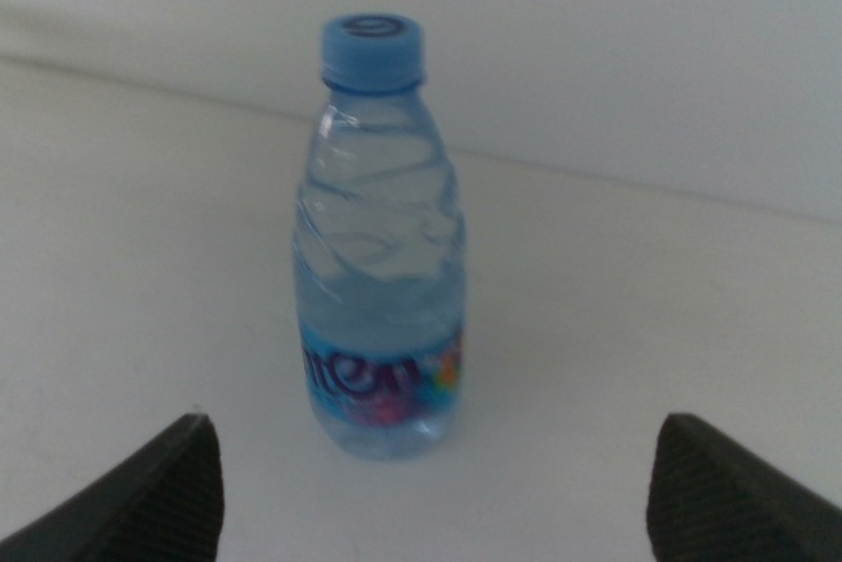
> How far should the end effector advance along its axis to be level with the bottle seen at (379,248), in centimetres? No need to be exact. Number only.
13
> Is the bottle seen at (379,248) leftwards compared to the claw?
Yep.
